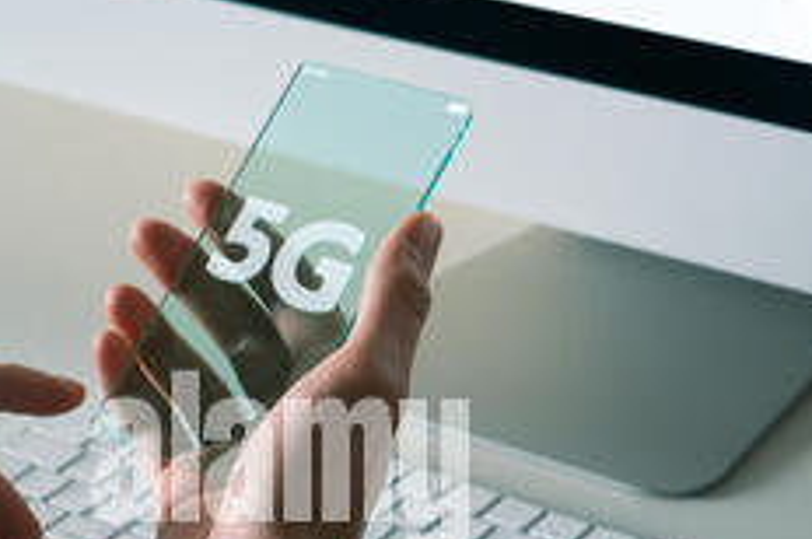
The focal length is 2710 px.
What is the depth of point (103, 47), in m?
1.13
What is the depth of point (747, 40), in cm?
92.8
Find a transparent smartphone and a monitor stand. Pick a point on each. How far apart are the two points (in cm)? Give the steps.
Transparent smartphone: pixel (285, 250), depth ≈ 93.2 cm
Monitor stand: pixel (624, 358), depth ≈ 104.4 cm
Difference across the image ≈ 13.5 cm
Depth difference = 104.4 - 93.2 = 11.2 cm
Distance = √(difference across the image² + depth difference²) = √(13.5² + 11.2²) = 17.5 cm
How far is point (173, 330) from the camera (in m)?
0.93
